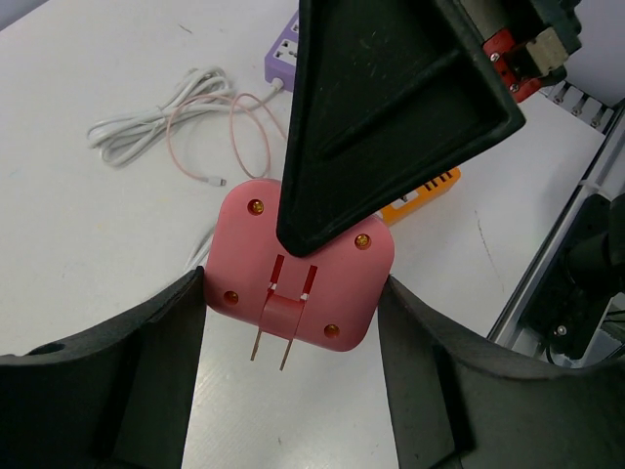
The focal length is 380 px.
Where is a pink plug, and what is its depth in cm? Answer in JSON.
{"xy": [317, 298], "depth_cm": 13.9}
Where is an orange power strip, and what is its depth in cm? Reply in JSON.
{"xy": [443, 186], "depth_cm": 43.2}
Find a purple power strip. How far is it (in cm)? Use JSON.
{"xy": [280, 59], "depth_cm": 46.9}
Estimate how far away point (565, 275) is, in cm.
41.7
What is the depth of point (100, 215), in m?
0.418
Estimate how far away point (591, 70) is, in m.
0.535
